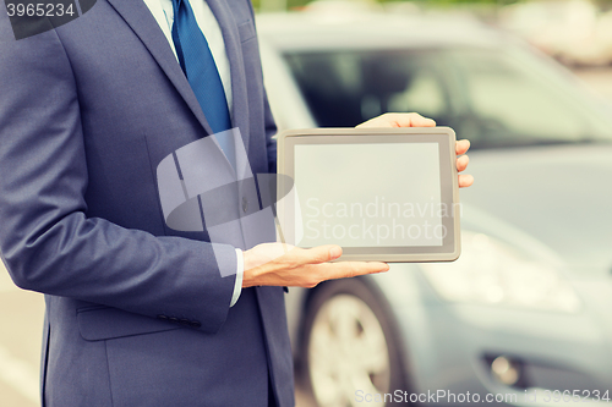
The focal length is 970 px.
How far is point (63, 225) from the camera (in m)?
2.28
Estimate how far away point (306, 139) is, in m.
2.61
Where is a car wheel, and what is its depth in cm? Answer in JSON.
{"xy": [349, 346], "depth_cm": 430.5}
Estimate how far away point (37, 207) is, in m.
2.25
